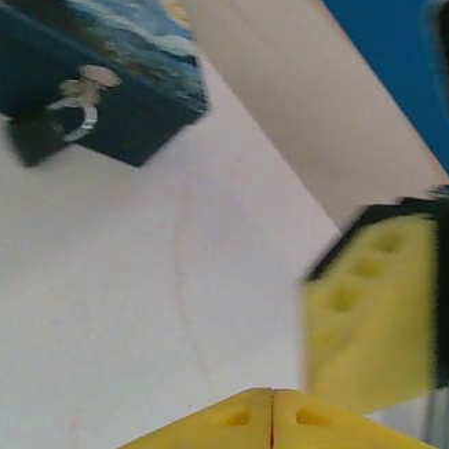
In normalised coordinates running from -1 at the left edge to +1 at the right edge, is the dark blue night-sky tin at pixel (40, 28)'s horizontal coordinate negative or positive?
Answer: Negative.
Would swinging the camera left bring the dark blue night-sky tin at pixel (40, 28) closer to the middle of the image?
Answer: Yes.
